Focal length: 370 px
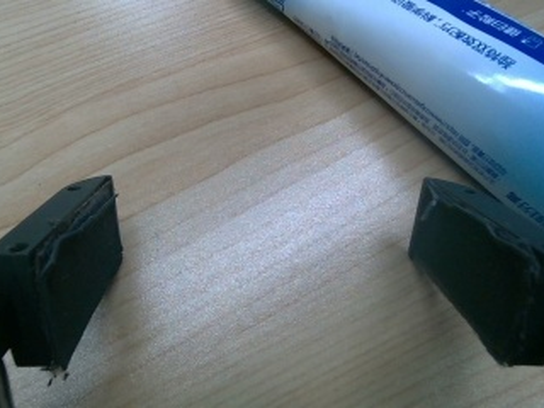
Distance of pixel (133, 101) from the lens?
121 millimetres
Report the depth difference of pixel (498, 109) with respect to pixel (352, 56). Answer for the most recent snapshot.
-24 millimetres
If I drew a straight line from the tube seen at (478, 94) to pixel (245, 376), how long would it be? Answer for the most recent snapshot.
94 millimetres
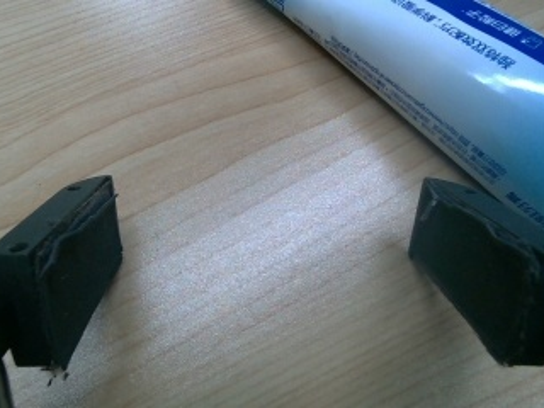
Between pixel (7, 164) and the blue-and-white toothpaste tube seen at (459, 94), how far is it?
133 millimetres
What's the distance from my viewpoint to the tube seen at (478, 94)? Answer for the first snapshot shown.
100 millimetres
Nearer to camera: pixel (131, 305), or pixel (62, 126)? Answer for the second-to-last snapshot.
pixel (131, 305)
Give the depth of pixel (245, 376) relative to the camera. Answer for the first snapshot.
90 millimetres
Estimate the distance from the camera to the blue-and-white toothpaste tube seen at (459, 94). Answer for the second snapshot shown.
103 millimetres
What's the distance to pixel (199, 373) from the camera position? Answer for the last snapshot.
89 millimetres
